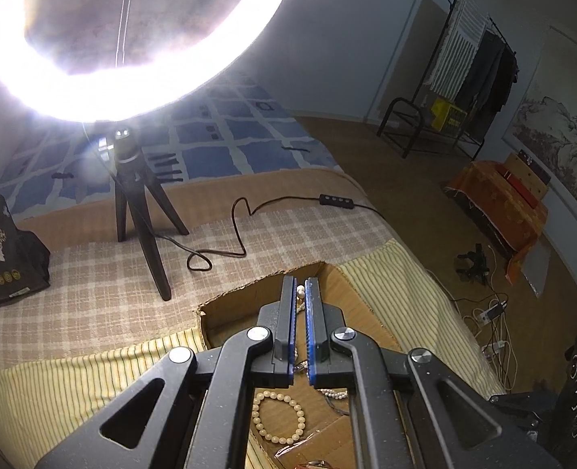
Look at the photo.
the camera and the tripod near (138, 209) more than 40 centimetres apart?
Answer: no
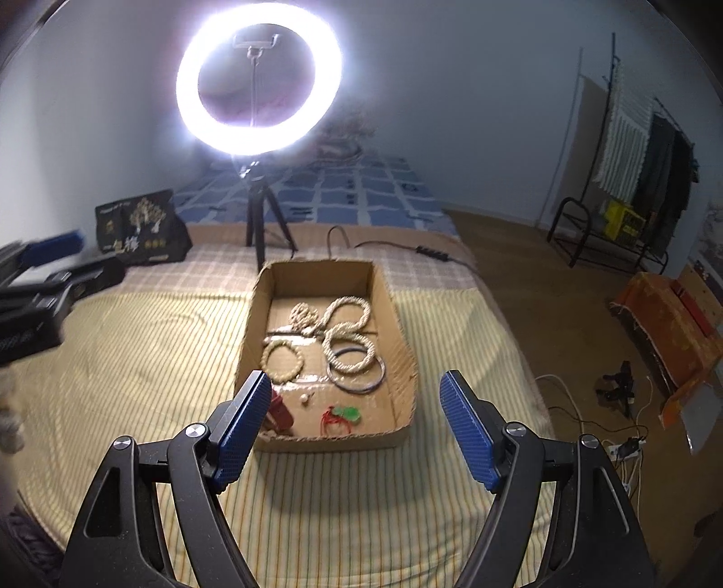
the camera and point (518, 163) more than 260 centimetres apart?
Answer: no
